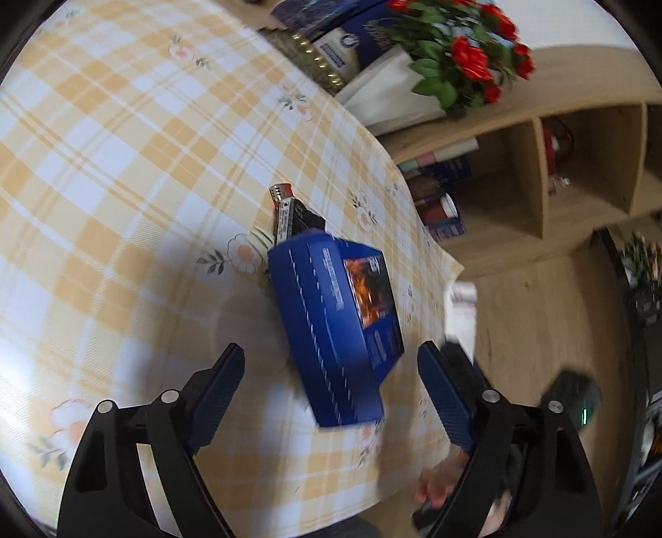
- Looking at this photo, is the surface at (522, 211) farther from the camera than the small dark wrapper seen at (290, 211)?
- Yes.
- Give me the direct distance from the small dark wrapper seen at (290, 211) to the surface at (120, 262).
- Approximately 4.9 inches.
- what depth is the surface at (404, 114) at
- Approximately 15.9 inches.
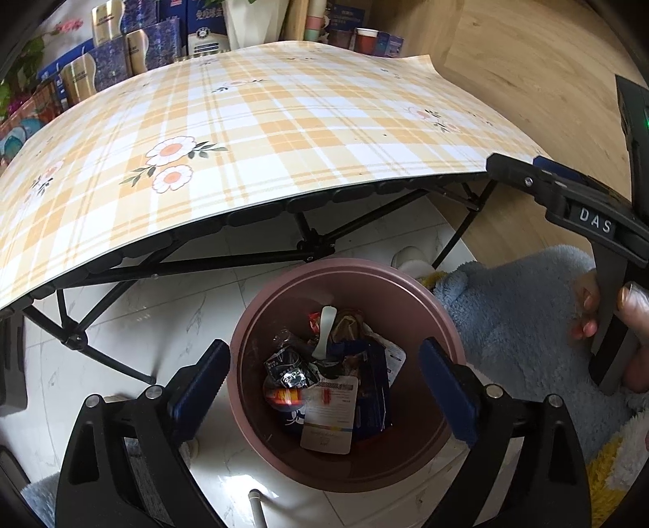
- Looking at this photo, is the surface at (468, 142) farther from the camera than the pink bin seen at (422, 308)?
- No.
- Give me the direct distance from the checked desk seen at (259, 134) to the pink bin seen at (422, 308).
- Approximately 10.2 inches.
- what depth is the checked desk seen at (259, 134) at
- Approximately 6.1 inches.
